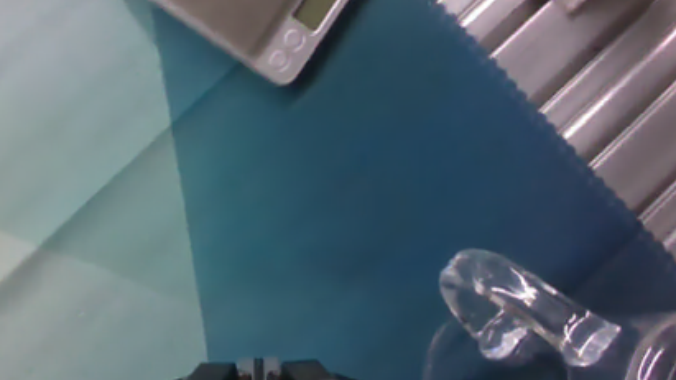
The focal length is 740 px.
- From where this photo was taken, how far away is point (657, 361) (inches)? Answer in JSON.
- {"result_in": 10.4}
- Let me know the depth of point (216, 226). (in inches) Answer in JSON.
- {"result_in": 14.7}
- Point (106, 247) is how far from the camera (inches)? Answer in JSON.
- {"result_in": 14.4}
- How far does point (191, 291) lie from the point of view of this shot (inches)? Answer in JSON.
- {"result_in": 14.7}
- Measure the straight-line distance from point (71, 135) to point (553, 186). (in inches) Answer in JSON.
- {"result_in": 9.8}
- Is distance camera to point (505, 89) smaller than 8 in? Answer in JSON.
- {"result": false}
